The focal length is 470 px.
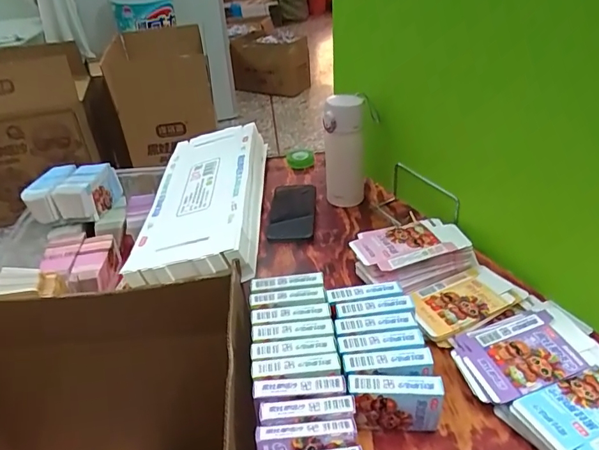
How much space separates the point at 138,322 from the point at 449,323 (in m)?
0.461

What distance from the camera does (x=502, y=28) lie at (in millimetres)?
867

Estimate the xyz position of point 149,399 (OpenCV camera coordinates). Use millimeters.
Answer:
(-288, 335, 911)

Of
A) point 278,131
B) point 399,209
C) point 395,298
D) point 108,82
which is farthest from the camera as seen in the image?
point 278,131

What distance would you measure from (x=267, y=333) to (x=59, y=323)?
38.2 centimetres

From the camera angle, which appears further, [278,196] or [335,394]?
[278,196]

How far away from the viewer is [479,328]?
1.905ft

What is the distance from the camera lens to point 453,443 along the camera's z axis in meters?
0.488

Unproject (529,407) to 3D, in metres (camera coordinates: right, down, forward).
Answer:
(0.236, 0.187, 0.485)

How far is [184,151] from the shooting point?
105.8 cm

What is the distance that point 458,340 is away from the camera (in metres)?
0.569

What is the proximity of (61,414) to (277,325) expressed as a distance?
24.37 inches

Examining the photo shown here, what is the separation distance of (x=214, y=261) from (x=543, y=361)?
0.441m

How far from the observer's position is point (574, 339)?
54.7cm

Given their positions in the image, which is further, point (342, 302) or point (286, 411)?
point (342, 302)

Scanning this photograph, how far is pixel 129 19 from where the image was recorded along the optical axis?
7.300ft

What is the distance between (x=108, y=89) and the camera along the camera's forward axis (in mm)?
2142

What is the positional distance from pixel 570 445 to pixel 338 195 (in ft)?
1.664

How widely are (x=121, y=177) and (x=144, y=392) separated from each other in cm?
47.9

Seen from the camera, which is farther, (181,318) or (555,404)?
(181,318)

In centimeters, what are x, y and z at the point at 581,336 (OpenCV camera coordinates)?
(33.0, 13.0, 55.3)

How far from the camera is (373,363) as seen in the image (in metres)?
0.494

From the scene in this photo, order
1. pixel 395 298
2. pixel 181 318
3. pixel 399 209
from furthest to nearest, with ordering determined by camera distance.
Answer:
1. pixel 399 209
2. pixel 181 318
3. pixel 395 298
